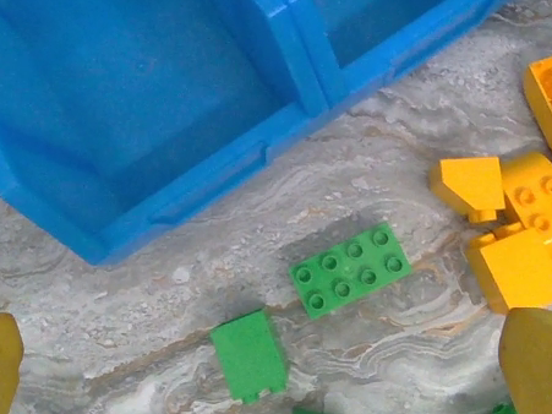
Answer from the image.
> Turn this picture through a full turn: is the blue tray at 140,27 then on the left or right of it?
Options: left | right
left
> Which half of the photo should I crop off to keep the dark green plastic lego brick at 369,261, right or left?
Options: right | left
left
